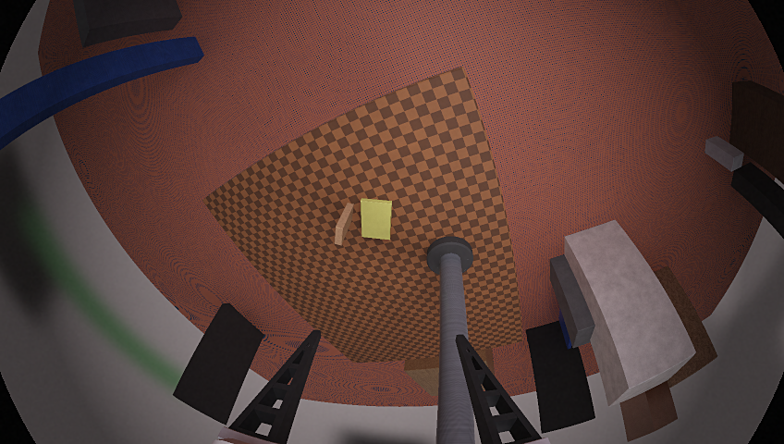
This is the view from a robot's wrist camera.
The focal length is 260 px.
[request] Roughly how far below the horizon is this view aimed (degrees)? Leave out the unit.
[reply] 54
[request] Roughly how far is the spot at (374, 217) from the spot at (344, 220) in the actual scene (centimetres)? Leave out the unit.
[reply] 6
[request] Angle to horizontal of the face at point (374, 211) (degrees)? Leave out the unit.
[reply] 0
